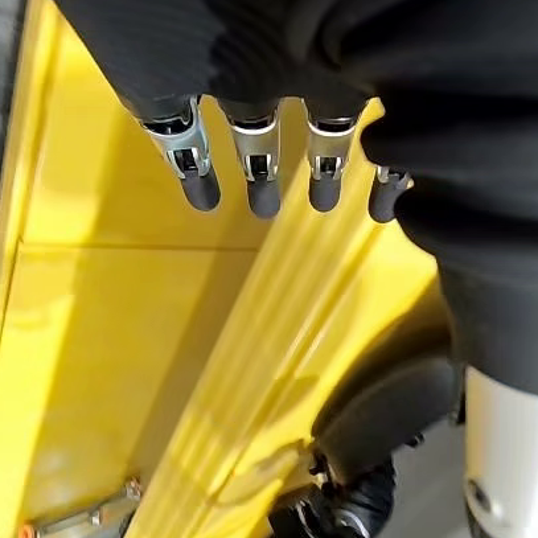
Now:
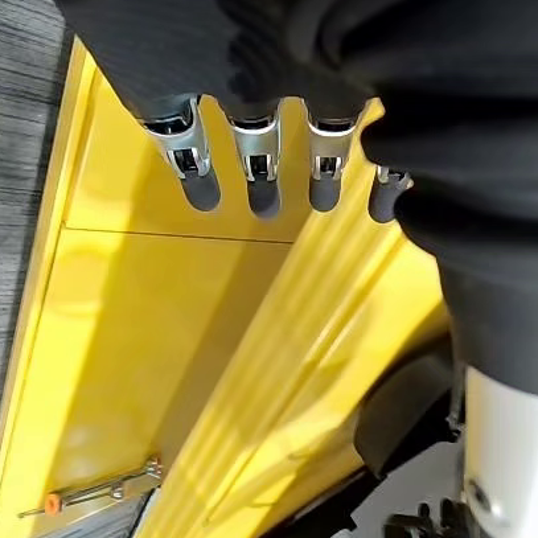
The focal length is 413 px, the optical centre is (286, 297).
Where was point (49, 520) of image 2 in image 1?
out of view
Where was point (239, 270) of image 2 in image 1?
[213, 277]
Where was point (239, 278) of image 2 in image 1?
[214, 285]
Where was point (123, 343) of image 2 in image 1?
[94, 360]
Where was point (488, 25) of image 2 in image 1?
on the gripper
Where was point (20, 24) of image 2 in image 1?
out of view
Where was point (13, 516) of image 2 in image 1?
out of view
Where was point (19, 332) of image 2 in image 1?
out of view
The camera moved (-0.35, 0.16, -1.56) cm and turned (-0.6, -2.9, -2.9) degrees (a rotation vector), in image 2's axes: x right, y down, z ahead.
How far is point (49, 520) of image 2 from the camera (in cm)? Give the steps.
In image 1: out of view, so can't triangulate
Estimated depth ≈ 82.3 cm
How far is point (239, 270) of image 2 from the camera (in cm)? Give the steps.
In image 1: (213, 277)
Lens distortion: small
Corrected for the turn = (213, 277) rotated by (0.6, 2.9, 2.9) degrees = (236, 270)
Disparity in x = 236 - 239 = -3 px, too small to triangulate
Estimated depth ≈ 71.3 cm
